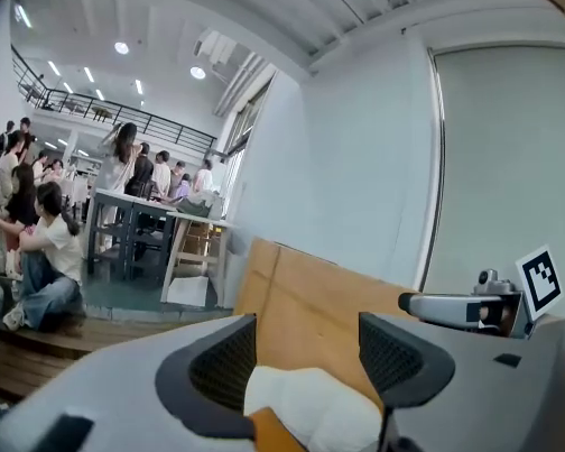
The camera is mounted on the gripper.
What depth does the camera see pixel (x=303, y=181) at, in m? The camera is 1.162 metres from pixel (x=303, y=181).
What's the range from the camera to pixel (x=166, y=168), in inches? 106.7 inches from the camera.
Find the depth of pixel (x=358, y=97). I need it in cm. Its depth is about 86.2 centimetres.
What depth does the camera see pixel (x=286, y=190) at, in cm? The depth is 130.9 centimetres.
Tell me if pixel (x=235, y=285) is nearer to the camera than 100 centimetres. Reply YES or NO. NO.
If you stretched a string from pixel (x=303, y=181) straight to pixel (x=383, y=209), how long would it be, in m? Around 0.641 metres, point to point.
